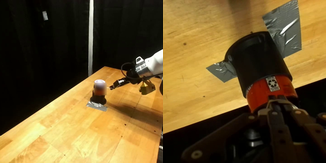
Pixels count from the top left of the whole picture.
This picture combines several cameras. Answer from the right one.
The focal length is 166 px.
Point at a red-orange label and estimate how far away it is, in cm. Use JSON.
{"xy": [263, 91], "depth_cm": 20.7}
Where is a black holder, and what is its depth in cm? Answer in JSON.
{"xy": [257, 58], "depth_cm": 23.1}
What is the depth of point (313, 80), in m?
0.474
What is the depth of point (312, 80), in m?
0.475
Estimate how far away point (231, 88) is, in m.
0.379
